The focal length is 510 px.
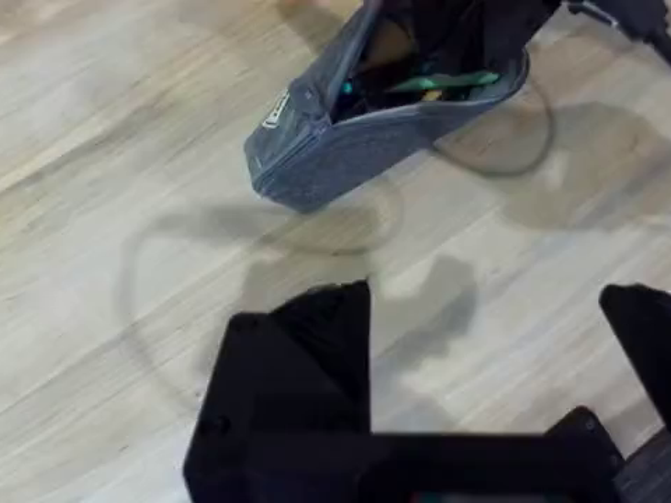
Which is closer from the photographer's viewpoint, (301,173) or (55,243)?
(301,173)

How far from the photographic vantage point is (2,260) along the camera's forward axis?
1.326ft

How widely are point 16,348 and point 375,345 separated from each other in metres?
0.278

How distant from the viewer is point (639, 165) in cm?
45.9

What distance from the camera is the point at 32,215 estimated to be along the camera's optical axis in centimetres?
40.7

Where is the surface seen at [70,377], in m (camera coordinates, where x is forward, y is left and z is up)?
(0.409, 0.204, -0.098)

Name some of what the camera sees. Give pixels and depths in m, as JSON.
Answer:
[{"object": "bright green pen", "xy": [443, 84], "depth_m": 0.392}]

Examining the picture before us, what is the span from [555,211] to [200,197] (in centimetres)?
31.0

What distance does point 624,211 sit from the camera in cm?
45.7

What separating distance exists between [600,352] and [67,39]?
0.520 meters

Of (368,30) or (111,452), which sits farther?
(111,452)

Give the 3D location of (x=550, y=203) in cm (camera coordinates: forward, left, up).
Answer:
(45.0, -19.5, 4.4)

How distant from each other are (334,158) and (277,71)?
11.1cm

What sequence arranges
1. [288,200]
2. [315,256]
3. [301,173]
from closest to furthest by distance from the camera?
1. [301,173]
2. [288,200]
3. [315,256]

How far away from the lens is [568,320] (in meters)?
0.451

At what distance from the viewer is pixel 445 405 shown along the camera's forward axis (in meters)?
0.439

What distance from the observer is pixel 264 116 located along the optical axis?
424 millimetres

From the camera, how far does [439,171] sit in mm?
439
